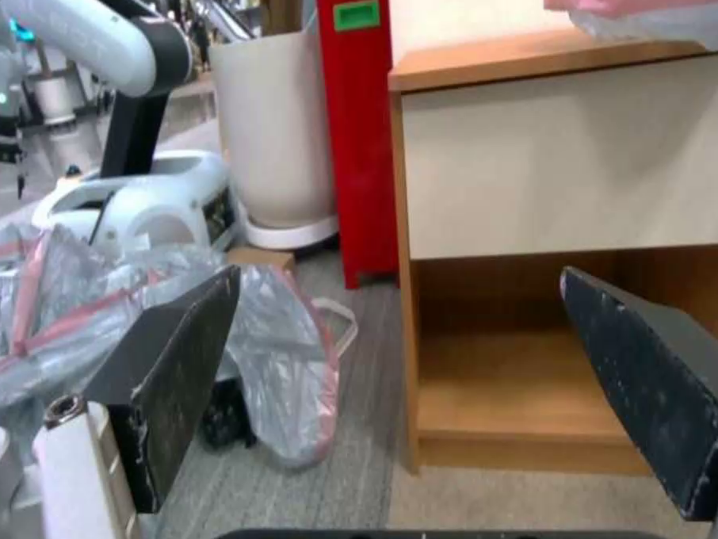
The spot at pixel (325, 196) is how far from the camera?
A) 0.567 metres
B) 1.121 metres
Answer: B)
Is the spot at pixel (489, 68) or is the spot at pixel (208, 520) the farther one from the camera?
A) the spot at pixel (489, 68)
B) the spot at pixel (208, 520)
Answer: B)
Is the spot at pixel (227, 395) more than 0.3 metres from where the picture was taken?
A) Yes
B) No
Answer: A)
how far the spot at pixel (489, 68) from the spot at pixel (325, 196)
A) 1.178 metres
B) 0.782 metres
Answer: B)
